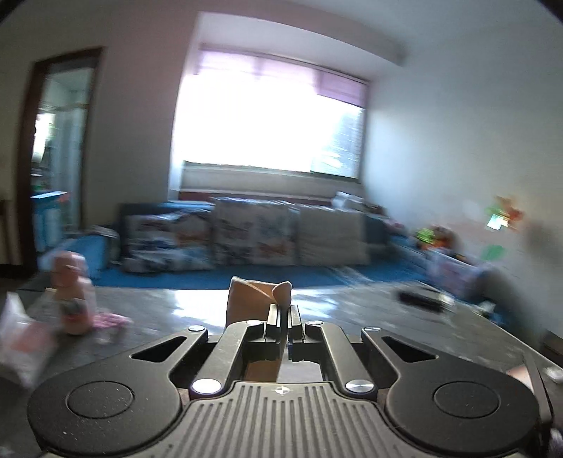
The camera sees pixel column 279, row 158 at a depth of 2.83 metres.
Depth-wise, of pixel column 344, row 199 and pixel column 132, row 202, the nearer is pixel column 132, row 202.
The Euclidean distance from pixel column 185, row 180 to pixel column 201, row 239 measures 0.97 metres.
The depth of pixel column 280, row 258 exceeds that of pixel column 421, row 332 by 1.37 metres.
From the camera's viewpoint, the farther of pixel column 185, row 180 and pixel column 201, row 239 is pixel column 185, row 180.
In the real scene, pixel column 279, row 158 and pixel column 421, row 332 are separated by 2.55 metres, point to point.
